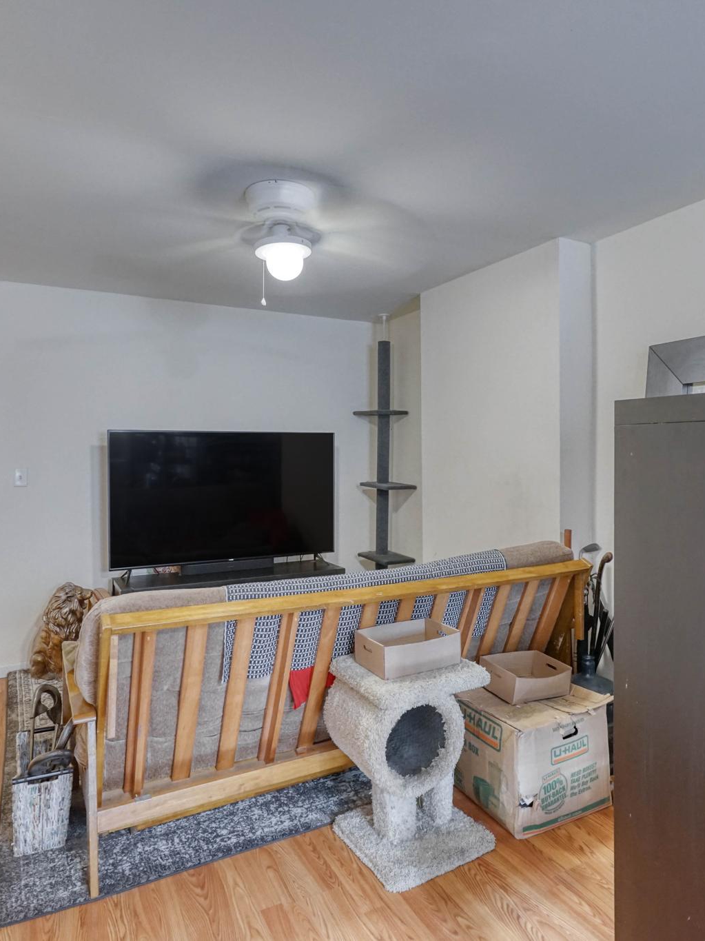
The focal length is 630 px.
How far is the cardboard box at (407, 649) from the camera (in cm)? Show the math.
Opposite edges: (354, 658), (461, 639)
Real size ~ 41.6 cm
Size in the image = sqrt((461 - 354)**2 + (658 - 639)**2) = 109 px
Distance from the camera = focal length * real size / size in the image = 630 * 41.6 / 109 = 240.4 cm
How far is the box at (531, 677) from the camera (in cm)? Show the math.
Opposite edges: (486, 685), (571, 673)
Real size ~ 35.9 cm
Size in the image = sqrt((571 - 486)**2 + (685 - 673)**2) = 86 px
Distance from the camera = focal length * real size / size in the image = 630 * 35.9 / 86 = 263.0 cm
